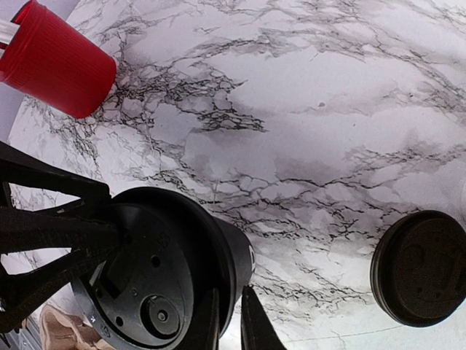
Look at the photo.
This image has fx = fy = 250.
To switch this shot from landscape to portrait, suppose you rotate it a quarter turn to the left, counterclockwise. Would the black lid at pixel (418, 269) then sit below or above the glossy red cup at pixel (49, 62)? Above.
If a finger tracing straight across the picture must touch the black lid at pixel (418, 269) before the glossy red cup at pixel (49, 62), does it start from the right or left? Right.
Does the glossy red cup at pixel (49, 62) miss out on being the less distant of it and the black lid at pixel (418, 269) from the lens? Yes.
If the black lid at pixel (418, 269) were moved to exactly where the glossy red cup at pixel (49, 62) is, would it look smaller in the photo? Yes.
